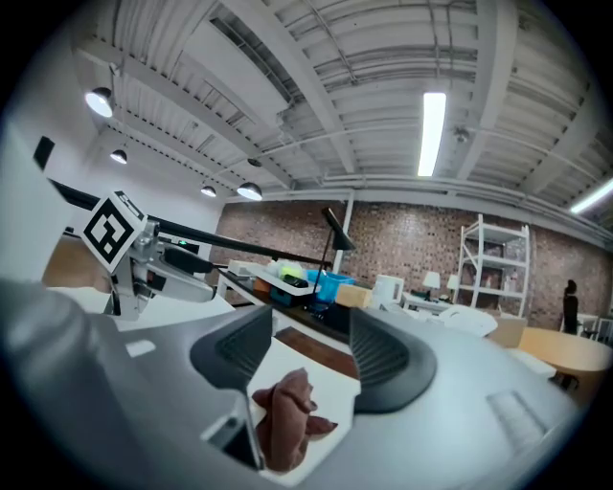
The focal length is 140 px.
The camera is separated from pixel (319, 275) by 26 in.
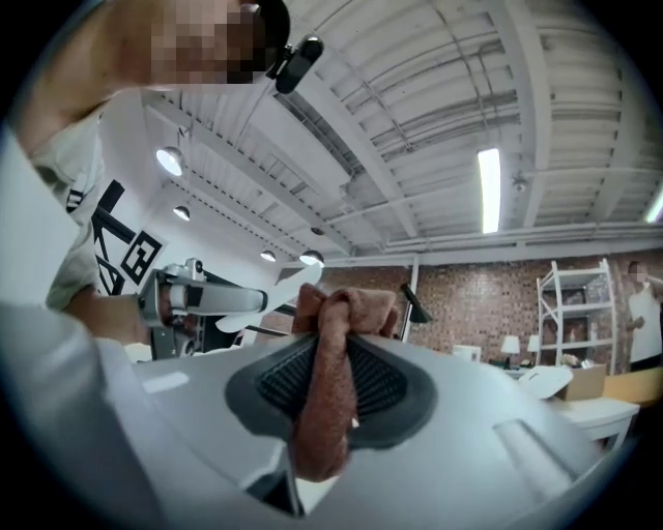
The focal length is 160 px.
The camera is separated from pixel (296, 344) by 3 in.
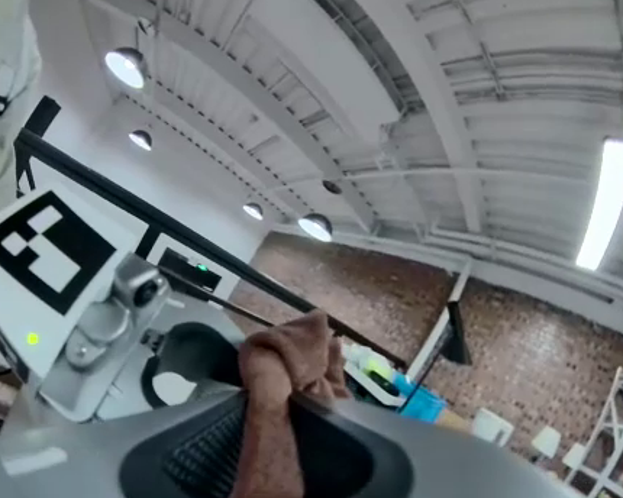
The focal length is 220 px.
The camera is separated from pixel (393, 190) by 129 in.
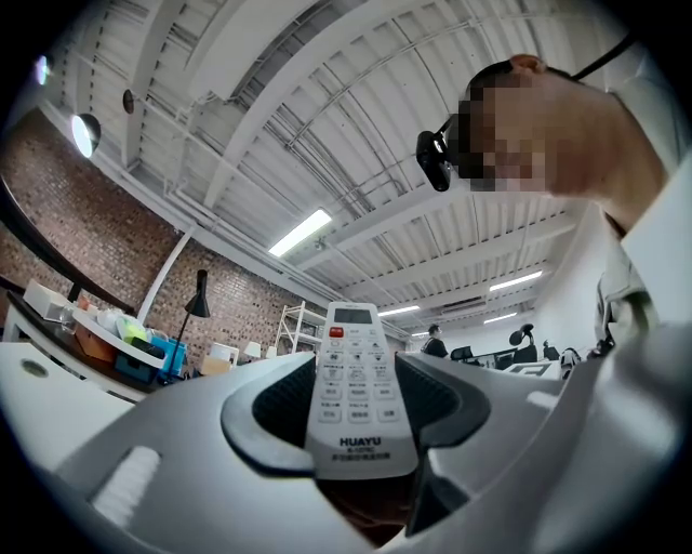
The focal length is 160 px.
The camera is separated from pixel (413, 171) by 69 in.
